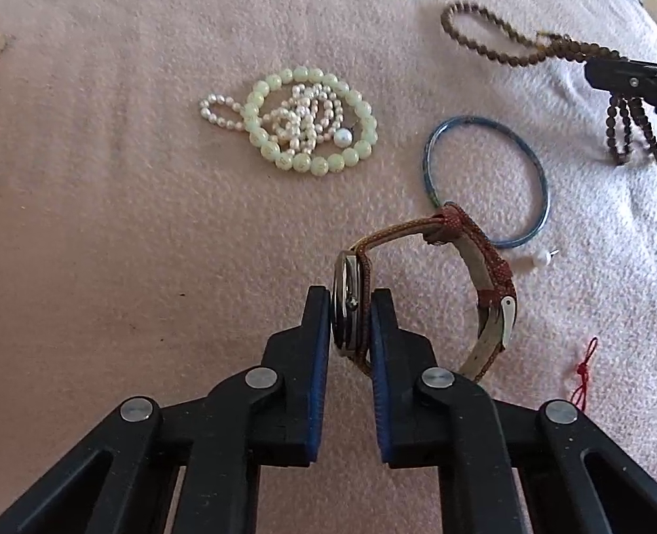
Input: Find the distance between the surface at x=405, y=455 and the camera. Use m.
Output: 0.068 metres.
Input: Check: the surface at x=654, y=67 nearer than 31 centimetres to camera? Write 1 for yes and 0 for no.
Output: 1
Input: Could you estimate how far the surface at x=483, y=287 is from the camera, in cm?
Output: It's 12.1 centimetres away.
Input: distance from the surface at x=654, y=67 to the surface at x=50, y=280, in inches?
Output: About 12.2 inches.
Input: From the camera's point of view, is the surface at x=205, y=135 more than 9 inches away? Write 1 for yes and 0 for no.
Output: 0
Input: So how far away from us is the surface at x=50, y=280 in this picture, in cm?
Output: I'd say 13.7 centimetres.
